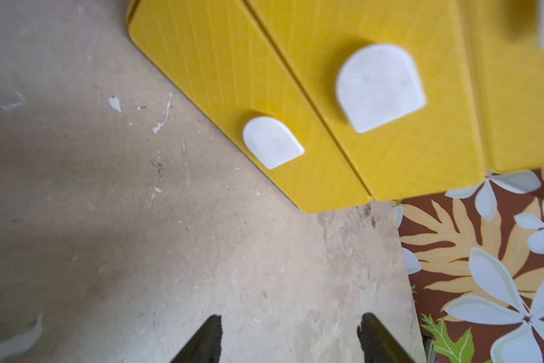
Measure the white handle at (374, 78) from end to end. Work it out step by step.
Real size ≈ 3.2 cm
Edges: (361, 48), (392, 120)
Size in the image = √((392 − 361)² + (120 − 48)²) = 78 px
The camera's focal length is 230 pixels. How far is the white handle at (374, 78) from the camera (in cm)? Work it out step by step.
Depth = focal length × real size ÷ size in the image = 230 × 3.2 ÷ 78 = 9.4 cm
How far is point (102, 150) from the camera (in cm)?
11.4
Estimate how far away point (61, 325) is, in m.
0.093
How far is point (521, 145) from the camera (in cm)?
11.4
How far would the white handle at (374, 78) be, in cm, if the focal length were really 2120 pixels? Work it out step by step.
Depth = focal length × real size ÷ size in the image = 2120 × 3.2 ÷ 78 = 87.0 cm
